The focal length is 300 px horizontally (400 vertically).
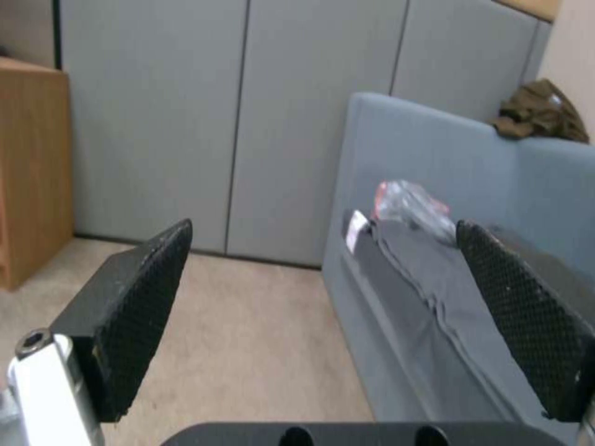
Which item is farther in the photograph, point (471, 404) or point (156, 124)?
point (156, 124)

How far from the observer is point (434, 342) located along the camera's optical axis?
505 mm

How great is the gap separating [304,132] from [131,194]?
671 millimetres

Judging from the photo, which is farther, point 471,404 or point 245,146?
point 245,146

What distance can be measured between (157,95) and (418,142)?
0.923m

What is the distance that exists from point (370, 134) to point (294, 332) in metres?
0.558

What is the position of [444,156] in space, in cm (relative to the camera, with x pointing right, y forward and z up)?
(52.5, 108.7, 18.2)

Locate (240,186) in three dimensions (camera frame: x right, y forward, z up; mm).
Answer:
(-226, 1178, 107)

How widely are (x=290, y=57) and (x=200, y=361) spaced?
80.4 centimetres

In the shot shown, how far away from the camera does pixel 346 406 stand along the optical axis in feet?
2.470

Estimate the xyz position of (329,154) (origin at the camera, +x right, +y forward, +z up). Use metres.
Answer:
(0.119, 1.187, 0.203)

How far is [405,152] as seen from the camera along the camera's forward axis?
106.6 cm

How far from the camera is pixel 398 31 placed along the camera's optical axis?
1.103 m

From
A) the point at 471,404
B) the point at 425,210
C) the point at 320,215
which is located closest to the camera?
the point at 471,404

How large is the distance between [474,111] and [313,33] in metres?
0.695

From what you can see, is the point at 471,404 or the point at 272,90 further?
the point at 272,90

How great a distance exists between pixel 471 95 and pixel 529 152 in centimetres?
27.4

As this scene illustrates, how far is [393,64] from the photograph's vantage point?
1.129 metres

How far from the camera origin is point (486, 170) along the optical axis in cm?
111.3

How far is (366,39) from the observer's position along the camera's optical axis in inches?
43.11

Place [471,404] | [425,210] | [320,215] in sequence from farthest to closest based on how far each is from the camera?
[320,215], [425,210], [471,404]

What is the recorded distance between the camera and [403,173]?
3.535 ft

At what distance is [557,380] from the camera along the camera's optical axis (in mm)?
78
